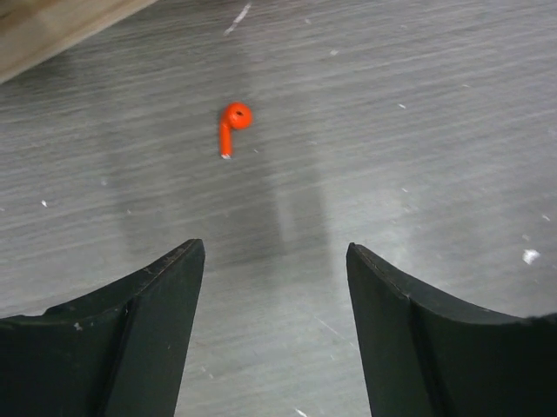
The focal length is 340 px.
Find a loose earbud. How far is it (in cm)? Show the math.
Pixel: (238, 115)
Edge pixels: (220, 143), (245, 104)
Apparent span = sqrt((245 - 220)^2 + (143 - 104)^2) = 46 px
Physical span ≈ 2.7 cm
Depth = focal length * physical span / apparent span = 340 * 2.7 / 46 = 20.0 cm
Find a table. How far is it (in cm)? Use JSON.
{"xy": [418, 130], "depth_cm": 21.4}
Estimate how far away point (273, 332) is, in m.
0.21
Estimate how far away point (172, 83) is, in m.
0.20
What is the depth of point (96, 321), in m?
0.06
